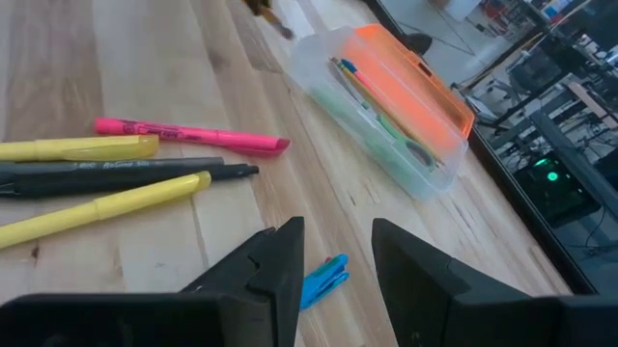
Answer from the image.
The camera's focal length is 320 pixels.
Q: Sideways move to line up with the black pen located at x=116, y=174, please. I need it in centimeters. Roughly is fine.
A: 12 cm left.
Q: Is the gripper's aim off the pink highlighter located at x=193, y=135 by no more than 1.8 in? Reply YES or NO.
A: NO.
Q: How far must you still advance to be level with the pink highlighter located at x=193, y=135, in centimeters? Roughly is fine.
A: 12 cm in the pointing direction.
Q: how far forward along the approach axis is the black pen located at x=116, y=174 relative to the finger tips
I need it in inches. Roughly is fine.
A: 3 in forward.
